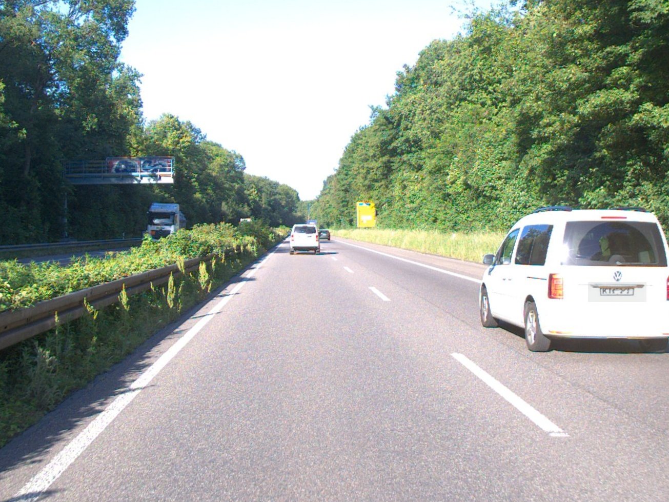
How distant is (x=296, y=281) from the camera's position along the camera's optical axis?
78.5 ft

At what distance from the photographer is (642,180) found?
29542 mm

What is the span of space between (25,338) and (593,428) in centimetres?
507

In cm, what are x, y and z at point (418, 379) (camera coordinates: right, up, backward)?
(85, -126, -853)

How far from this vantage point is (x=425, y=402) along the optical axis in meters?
7.41

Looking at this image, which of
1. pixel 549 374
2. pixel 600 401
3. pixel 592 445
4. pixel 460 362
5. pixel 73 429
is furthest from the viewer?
pixel 460 362

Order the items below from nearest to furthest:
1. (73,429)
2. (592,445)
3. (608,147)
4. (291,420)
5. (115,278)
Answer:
(592,445), (73,429), (291,420), (115,278), (608,147)

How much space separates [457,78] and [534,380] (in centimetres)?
6344

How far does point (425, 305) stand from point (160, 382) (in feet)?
29.7

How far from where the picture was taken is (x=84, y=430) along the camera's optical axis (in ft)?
20.3

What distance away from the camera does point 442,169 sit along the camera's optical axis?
2545 inches

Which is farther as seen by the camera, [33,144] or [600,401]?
[33,144]

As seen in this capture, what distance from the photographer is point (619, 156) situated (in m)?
31.5

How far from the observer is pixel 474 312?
1552 centimetres

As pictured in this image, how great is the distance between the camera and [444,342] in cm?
1126

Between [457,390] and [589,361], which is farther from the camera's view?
[589,361]

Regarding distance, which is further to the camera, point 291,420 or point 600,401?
point 600,401

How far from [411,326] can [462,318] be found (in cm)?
167

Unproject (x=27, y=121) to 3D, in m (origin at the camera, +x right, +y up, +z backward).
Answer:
(-21.71, 8.74, -57.96)

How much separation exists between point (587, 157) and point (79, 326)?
28.2m

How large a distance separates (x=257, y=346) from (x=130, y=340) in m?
1.59

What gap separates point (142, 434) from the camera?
6.13 metres

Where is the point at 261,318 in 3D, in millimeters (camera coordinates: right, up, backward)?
(-1247, -1093, -14031)
